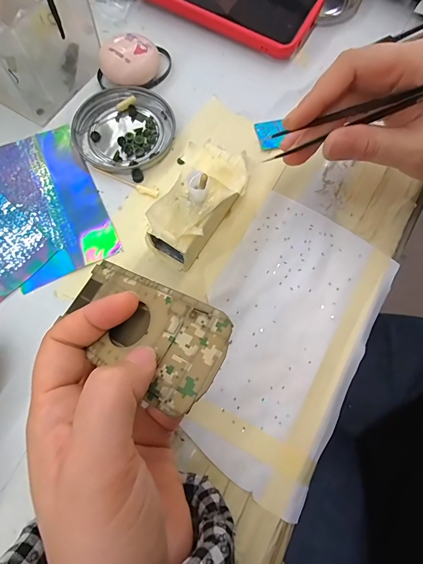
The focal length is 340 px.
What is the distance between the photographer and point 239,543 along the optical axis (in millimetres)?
187

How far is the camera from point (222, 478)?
0.20 metres

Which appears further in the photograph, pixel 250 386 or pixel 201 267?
pixel 201 267

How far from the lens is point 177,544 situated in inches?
5.44

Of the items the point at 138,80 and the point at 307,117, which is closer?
the point at 307,117

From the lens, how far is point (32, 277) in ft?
0.78

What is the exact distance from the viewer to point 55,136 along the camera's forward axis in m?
0.27

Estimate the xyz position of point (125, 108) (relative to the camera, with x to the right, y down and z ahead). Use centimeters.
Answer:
(-7.1, -14.3, 27.9)

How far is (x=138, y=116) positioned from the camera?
281 mm

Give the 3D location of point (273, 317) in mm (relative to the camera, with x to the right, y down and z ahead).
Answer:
(42, 24, 232)

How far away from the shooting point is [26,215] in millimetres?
251

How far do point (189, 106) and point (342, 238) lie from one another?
0.547 ft

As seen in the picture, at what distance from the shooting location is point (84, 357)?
165mm

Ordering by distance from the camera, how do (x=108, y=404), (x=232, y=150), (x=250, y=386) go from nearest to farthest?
(x=108, y=404) → (x=250, y=386) → (x=232, y=150)

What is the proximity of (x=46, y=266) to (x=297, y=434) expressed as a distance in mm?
202

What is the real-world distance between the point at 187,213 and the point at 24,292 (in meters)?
0.13

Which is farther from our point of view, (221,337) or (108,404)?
(221,337)

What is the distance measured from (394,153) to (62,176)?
8.98 inches

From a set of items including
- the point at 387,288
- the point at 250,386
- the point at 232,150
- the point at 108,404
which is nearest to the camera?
the point at 108,404

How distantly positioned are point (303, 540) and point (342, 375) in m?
0.18

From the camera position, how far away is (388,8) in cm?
33.1

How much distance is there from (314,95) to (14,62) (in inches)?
8.24

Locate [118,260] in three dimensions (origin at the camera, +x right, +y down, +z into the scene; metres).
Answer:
(-0.066, -0.015, 0.242)
